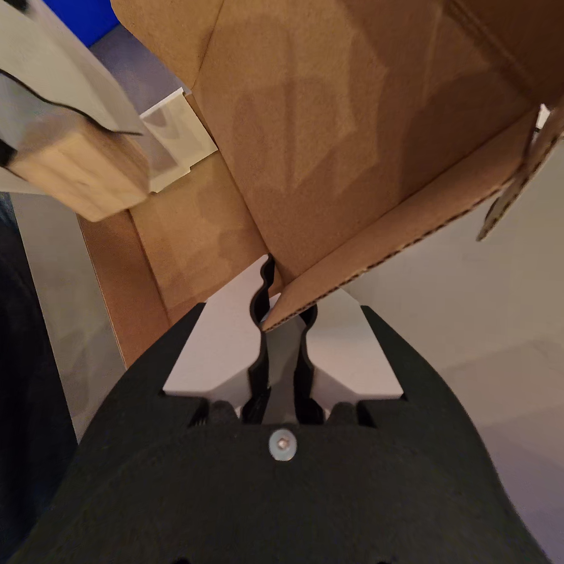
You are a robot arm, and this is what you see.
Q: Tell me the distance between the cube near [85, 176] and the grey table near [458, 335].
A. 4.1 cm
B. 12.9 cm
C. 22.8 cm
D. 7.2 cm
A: C. 22.8 cm
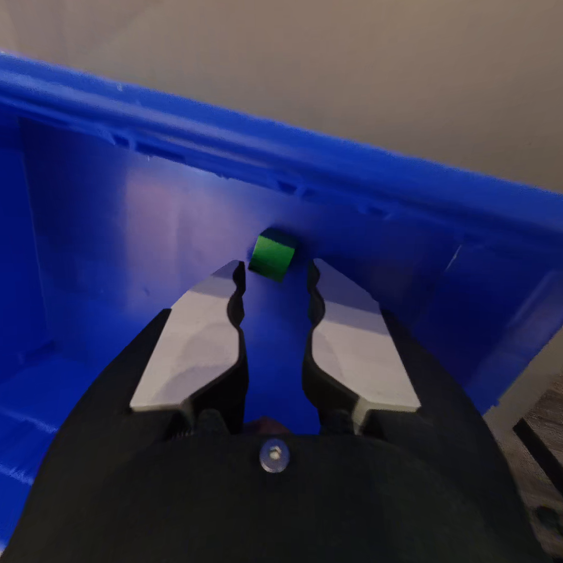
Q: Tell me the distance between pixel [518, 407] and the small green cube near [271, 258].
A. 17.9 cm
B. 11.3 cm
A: A. 17.9 cm
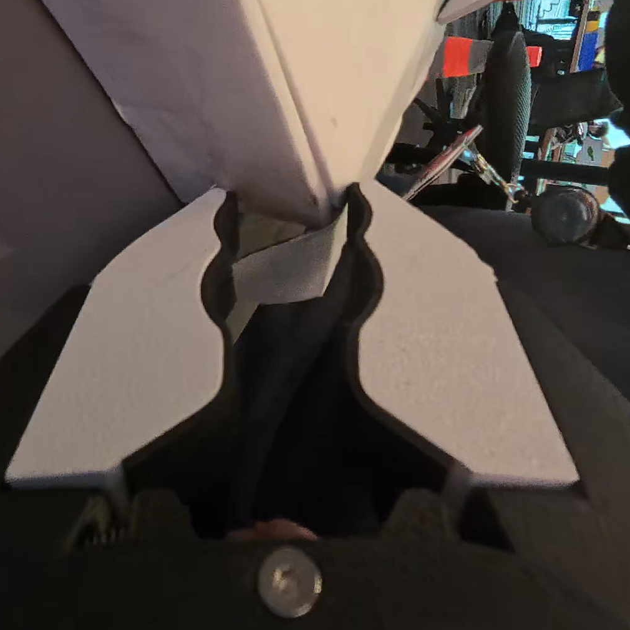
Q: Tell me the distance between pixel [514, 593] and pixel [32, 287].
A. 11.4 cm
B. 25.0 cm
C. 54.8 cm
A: A. 11.4 cm
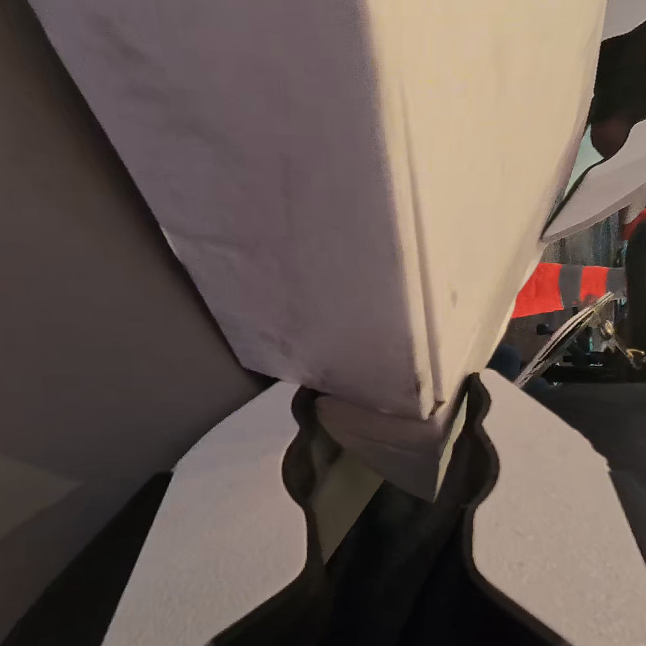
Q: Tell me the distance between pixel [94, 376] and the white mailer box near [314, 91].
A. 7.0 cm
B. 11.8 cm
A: A. 7.0 cm
